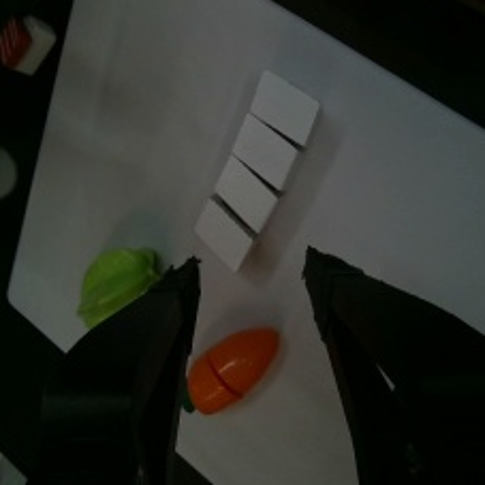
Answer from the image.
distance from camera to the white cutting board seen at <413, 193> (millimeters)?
215
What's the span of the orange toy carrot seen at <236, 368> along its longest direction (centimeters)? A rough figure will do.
7
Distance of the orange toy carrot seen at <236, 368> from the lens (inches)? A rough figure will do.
9
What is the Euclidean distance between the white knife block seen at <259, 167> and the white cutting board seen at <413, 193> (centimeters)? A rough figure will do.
10
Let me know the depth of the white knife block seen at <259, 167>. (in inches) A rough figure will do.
8
